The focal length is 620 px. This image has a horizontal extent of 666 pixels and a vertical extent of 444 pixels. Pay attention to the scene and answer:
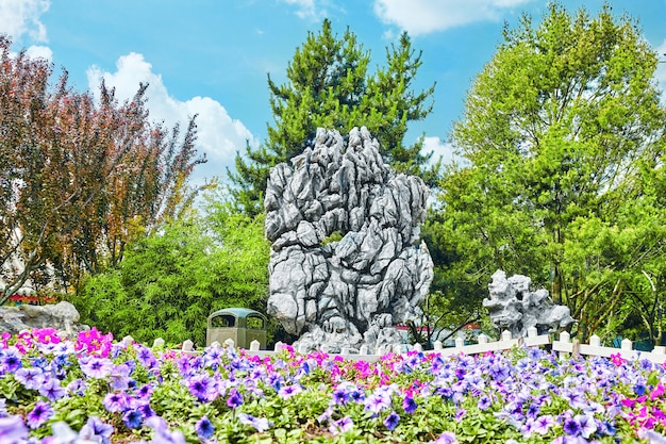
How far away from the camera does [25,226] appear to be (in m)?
14.2

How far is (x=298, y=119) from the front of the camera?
2042cm

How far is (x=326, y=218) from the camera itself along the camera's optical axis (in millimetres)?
14453

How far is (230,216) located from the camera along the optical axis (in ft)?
65.4

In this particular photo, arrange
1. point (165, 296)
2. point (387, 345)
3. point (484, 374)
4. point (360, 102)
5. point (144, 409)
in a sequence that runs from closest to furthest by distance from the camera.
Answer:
1. point (144, 409)
2. point (484, 374)
3. point (387, 345)
4. point (165, 296)
5. point (360, 102)

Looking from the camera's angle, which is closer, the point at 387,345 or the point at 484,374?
the point at 484,374

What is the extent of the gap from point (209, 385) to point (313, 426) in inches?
26.7

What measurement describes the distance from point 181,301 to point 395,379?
1080 cm

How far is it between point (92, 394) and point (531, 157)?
1769 cm

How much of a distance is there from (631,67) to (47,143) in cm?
1657

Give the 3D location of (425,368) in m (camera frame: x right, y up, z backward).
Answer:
(0.85, -1.36, -5.76)

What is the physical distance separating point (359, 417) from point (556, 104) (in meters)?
17.9

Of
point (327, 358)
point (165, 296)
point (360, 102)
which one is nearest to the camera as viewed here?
point (327, 358)

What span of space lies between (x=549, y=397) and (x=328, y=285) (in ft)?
32.3

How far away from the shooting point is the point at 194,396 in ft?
12.4

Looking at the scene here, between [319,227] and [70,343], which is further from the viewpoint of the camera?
[319,227]

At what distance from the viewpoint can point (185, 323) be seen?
1559cm

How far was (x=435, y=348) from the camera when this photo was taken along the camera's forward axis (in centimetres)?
1116

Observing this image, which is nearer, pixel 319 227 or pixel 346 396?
pixel 346 396

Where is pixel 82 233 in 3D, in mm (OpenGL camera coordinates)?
(-6947, -324, -17188)

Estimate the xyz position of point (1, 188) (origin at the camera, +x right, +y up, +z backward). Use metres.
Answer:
(-7.39, 0.74, -13.82)

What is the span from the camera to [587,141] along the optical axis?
60.5ft

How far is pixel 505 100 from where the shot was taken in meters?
19.1
